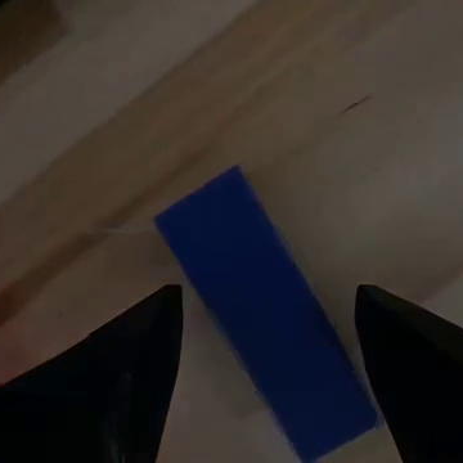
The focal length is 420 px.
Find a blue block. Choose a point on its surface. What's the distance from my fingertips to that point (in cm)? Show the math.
Where the fingertips would meet: at (273, 308), depth ≈ 11.0 cm
Blue block: at (215, 226), depth ≈ 10.0 cm
Ahead = object depth − fingertip depth = 10.0 − 11.0 = -1.0 cm
Right of the fingertips ≈ -1.5 cm
Down from the fingertips ≈ -2.1 cm
Total distance = √(ahead² + right² + down²) = √((-1.0)² + (-1.5)² + (-2.1)²) = 2.8 cm
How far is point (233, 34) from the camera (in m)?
0.110
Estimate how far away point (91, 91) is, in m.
0.112
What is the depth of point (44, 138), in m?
0.113
